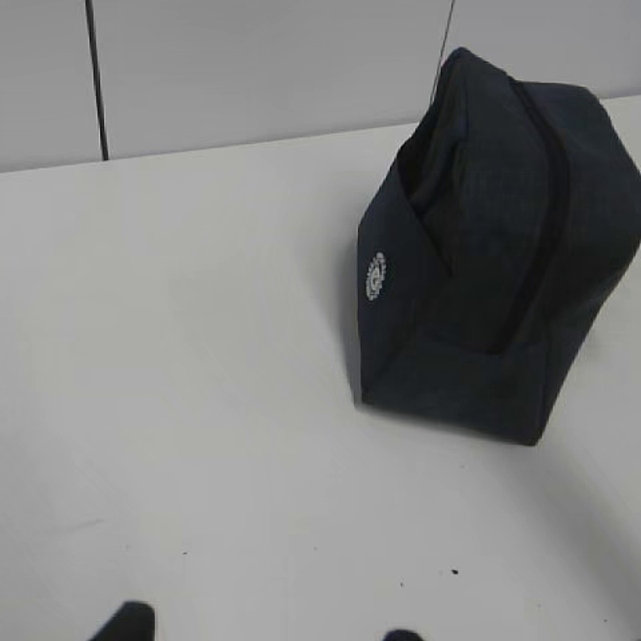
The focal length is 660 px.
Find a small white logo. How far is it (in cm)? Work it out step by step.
Position in the image: (374, 281)
Edge pixels: (370, 300), (381, 253)
Apparent size = √((381 - 370)² + (300 - 253)²) = 48 px
Real size ≈ 3.3 cm
Depth = focal length · real size / apparent size = 660 · 3.3 / 48 = 45.4 cm
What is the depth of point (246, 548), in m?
0.369
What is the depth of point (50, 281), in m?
0.520
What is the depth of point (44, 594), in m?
0.349
